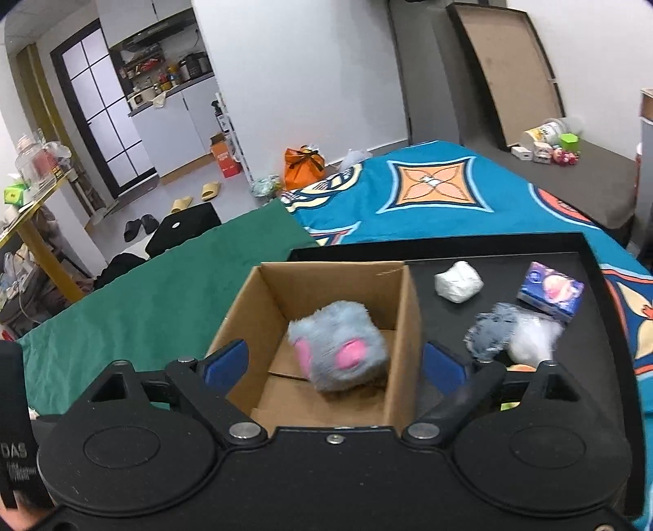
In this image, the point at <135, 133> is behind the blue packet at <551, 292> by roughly 208.5 centimetres.
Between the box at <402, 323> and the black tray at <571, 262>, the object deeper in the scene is the black tray.
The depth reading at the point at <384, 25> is 120.2 centimetres.
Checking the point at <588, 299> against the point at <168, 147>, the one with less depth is the point at <588, 299>.
